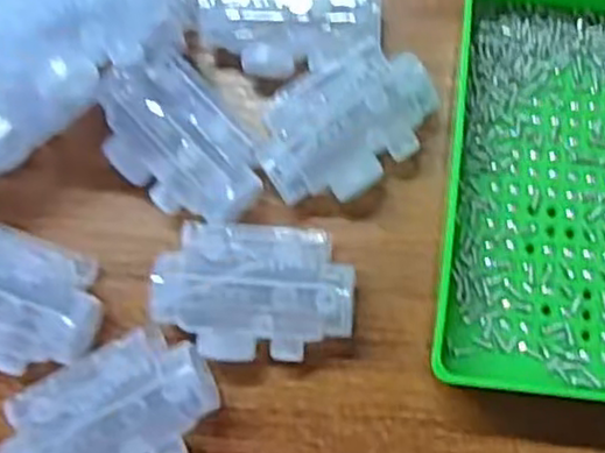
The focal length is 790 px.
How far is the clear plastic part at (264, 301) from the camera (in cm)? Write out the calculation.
Opposite edges: (149, 292), (355, 293)
Real span: about 7.4 cm
Apparent span = sqrt((355 - 149)^2 + (293 - 292)^2) = 206 px
Distance from the camera = focal length * real span / apparent span = 790 * 7.4 / 206 = 28.4 cm
